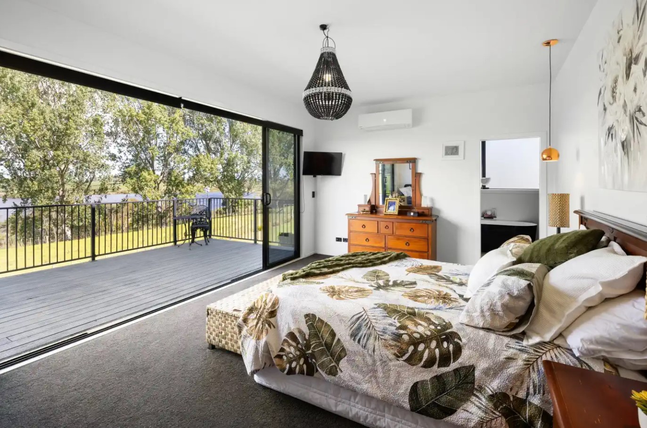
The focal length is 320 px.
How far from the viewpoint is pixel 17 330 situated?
275 centimetres

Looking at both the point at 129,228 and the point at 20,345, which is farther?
the point at 129,228

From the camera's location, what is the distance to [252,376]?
7.01ft

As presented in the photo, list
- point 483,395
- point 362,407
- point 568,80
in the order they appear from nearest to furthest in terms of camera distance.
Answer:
point 483,395, point 362,407, point 568,80

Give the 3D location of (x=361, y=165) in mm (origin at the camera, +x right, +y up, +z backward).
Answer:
(635, 822, -5332)

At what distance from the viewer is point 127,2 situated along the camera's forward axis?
2.29m

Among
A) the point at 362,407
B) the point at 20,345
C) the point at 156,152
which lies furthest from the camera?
the point at 156,152

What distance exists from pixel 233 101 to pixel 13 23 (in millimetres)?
2059

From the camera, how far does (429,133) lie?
4781 mm

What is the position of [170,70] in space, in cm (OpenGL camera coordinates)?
(-155, 145, -320)

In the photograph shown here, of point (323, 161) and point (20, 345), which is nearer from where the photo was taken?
point (20, 345)

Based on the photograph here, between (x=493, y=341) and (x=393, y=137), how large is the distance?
13.3 ft

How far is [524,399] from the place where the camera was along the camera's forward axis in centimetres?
131

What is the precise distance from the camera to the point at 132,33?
108 inches

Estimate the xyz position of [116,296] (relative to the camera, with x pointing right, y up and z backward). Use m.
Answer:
(-2.38, -0.94, -3.63)

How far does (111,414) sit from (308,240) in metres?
4.10

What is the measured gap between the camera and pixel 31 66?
2.29m

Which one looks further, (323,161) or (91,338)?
(323,161)

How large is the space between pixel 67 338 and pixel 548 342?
3324mm

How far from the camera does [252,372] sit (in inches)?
75.2

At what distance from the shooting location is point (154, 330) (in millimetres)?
2791

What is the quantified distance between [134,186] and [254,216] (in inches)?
102

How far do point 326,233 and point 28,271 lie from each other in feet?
14.7
